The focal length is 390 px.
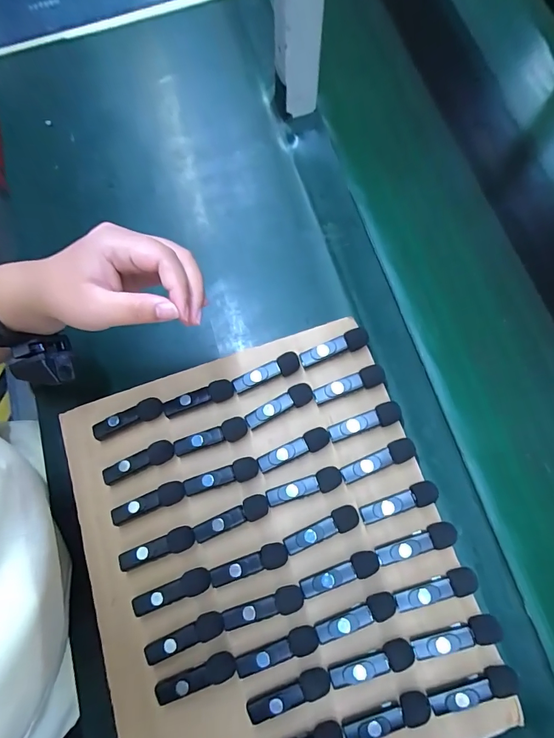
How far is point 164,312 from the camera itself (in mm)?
271

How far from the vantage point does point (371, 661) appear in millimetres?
269

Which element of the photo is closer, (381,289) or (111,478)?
(111,478)

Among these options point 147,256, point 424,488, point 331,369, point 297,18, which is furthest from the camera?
point 297,18

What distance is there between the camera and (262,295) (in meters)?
0.456

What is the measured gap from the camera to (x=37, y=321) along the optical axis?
319 millimetres

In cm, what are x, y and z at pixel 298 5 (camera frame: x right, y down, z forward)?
(2.1, -35.2, 41.4)

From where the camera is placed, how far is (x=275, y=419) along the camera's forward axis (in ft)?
1.159

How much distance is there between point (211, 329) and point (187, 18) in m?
0.503

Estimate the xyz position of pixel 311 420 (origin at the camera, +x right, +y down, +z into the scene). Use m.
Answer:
(0.032, 0.048, 0.351)

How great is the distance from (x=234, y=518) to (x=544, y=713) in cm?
30.8

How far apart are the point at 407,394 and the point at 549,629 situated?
0.245 m

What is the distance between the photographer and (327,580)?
28.8 centimetres

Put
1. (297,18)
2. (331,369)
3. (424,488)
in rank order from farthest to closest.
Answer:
(297,18), (331,369), (424,488)

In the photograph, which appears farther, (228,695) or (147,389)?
(147,389)

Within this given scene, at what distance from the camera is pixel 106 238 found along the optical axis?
0.868 ft

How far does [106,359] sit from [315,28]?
1.331 feet

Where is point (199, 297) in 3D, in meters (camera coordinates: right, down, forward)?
(-0.058, -0.053, 0.299)

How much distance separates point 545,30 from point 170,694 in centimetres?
127.6

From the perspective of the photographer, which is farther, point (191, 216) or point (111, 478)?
point (191, 216)

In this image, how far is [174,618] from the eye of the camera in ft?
0.978

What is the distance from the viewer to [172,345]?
1.413 feet

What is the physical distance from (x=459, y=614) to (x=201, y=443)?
24.9cm
